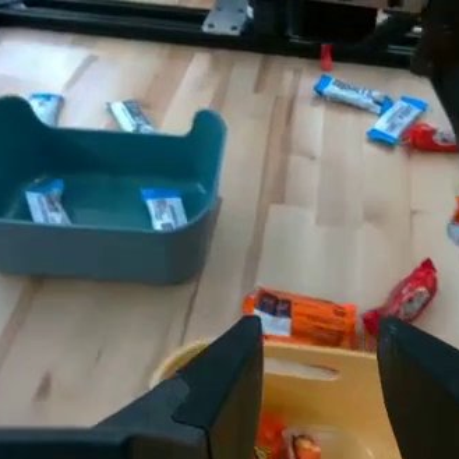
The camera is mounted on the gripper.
Query: Which side of the fingers is the red candy @ (410, 295) on, and how far over? Answer in metres. Digits only. Use signs: + is right.
Result: 0.086
Query: What is the depth value of the yellow basket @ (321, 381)? Answer in metres. Digits only.
Result: 0.255
Query: Am I supposed to move up or down in my camera frame to point at the yellow basket?
Result: down
Query: With 0.14 m more along my pointing direction, would I still be short of the red candy @ (410, 295)? Return a boolean.
Result: True
